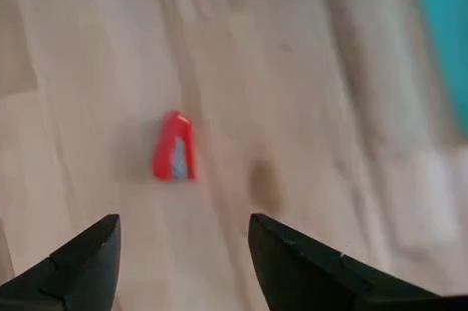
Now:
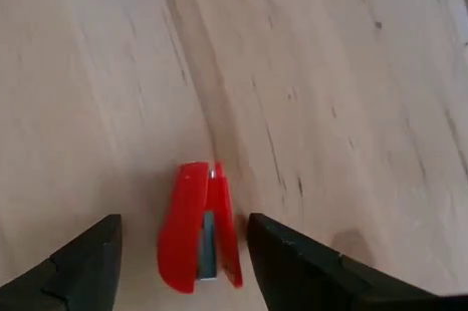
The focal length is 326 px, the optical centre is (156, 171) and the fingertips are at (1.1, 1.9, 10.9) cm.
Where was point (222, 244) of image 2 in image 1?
[187, 157]
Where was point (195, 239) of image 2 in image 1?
[173, 158]
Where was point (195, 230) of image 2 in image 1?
[173, 154]
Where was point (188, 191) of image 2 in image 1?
[170, 133]
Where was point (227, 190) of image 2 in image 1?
[191, 130]
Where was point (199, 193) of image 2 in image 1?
[176, 134]
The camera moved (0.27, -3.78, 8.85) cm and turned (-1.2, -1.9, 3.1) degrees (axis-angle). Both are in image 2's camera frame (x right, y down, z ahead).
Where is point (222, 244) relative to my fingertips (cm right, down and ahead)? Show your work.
Match in image 1: (187, 157)
Lens distortion: small
With the camera's turn undone = (187, 157) rotated by (1.2, 1.9, -3.1) degrees = (197, 148)
Disparity in y = 148 - 244 = -96 px
Pixels from centre = 148 - 171 = -23 px
Depth = (focal length × move down - pixels from centre × move ahead) / disparity = (326 × (-3.78) - (-23) × 8.85) / (-96) = (-1232.28 - (-203.55)) / (-96) = -1028.73 / (-96) = 10.7 cm
Right of the camera = (x - centre x) × depth / focal length = (222 - 156) × 10.7 / 326 = 2.2 cm
Down from the camera = (y - centre y) × depth / focal length = (244 - 171) × 10.7 / 326 = 2.4 cm
Offset = (right, down, depth) - fingertips = (2.2, 2.4, 10.7) - (1.1, 1.9, 10.9) = (1.1, 0.5, -0.2) cm
Is that point where the fingertips would close? yes
